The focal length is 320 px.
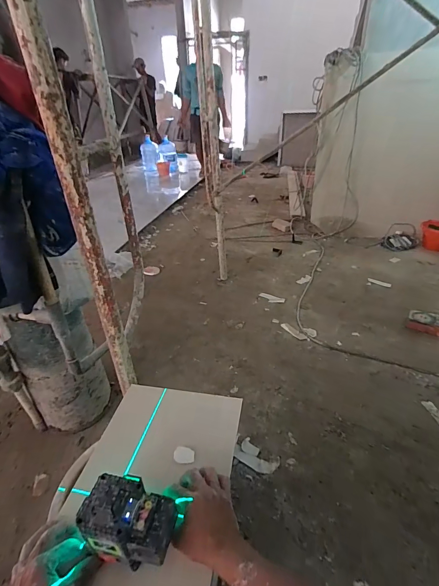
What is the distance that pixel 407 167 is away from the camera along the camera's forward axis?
2397 millimetres

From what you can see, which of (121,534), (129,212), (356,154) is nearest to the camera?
(121,534)

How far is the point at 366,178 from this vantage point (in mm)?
2495

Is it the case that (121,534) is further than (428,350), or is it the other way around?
(428,350)

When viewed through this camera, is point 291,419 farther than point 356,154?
No

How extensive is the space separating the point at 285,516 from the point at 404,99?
254.7 cm

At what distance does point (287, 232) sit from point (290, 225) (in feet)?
0.370

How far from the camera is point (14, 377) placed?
3.253 ft

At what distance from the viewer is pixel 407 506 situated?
902 mm

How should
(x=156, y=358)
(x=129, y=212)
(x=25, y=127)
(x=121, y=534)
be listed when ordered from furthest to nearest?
(x=156, y=358) > (x=129, y=212) > (x=25, y=127) > (x=121, y=534)

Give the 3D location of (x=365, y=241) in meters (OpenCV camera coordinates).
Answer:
(1.208, -0.426, 2.663)

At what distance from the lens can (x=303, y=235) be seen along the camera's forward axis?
2.739m

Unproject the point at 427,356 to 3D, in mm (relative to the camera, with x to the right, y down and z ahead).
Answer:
(931, 284, 1447)

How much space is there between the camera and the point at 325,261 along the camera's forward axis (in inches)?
92.14

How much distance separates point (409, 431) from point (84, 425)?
3.793ft

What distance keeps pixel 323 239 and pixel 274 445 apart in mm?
1958

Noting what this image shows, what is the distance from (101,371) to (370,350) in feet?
3.878

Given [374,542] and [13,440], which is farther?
[13,440]

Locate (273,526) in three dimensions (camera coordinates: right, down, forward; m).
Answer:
(0.148, 0.639, 0.884)

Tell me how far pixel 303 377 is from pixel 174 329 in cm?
69.9

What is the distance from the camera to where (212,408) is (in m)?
0.741

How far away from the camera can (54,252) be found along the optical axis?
2.334 ft

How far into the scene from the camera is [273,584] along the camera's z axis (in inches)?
16.03
